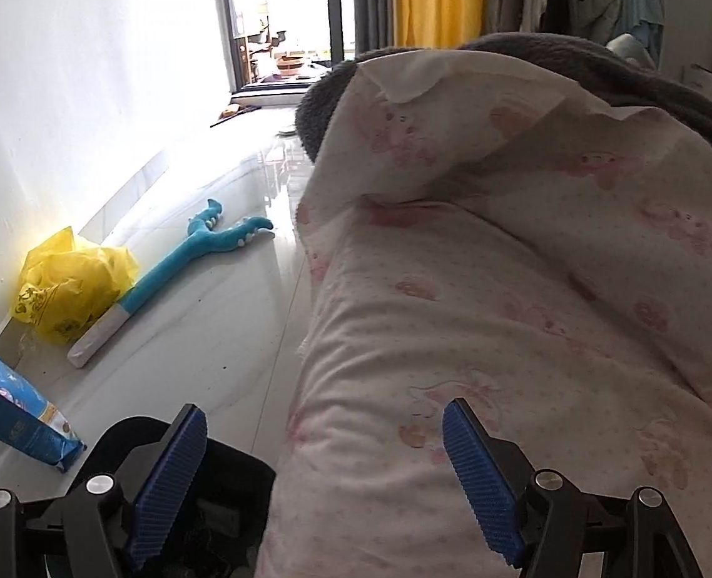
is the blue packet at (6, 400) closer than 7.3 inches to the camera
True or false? False.
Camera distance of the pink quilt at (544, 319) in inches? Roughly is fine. 9
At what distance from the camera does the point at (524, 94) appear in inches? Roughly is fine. 8
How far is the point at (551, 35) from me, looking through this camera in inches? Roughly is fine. 10
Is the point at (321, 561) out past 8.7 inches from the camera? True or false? False.
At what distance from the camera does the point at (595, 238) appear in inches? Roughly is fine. 9
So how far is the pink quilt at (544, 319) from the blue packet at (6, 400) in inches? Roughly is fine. 28
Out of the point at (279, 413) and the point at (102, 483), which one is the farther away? point at (279, 413)
